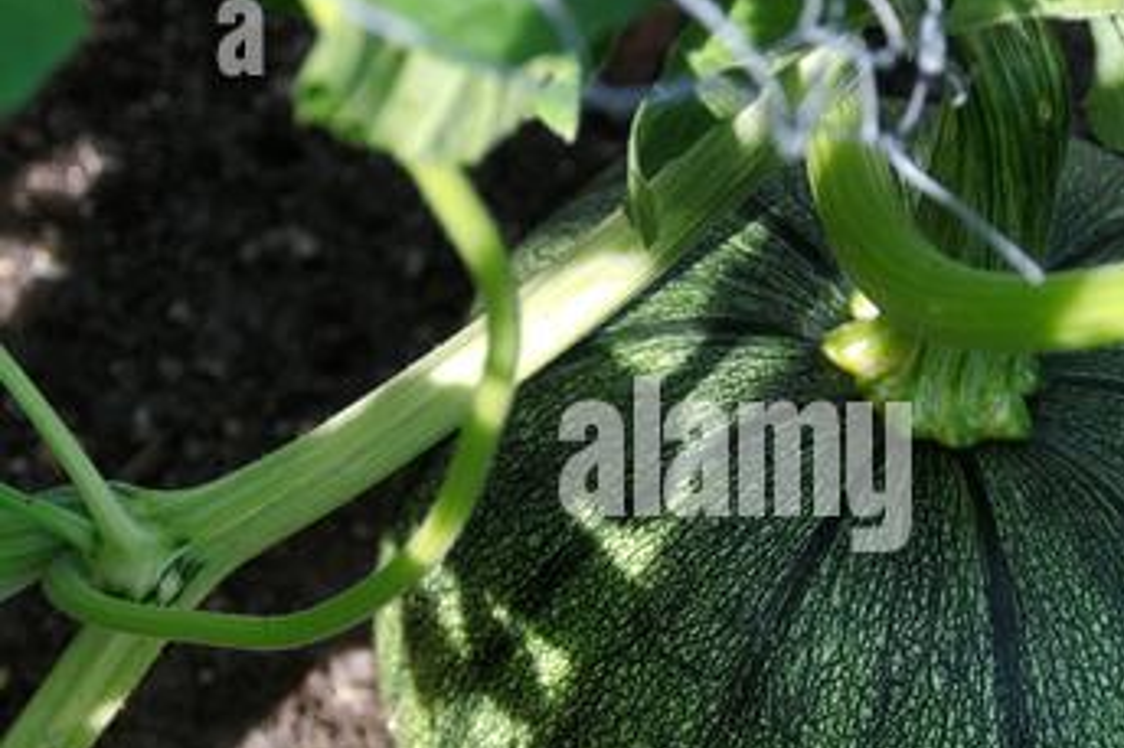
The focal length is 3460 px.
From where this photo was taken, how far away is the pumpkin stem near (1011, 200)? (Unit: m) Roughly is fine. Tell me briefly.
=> I'd say 0.77 m.
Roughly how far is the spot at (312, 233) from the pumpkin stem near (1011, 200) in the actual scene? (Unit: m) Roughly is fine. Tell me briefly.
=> About 0.32 m apart.
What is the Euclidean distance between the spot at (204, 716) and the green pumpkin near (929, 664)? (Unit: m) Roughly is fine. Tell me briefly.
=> Approximately 0.27 m.
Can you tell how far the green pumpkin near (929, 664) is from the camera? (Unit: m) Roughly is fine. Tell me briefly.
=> Around 0.77 m.
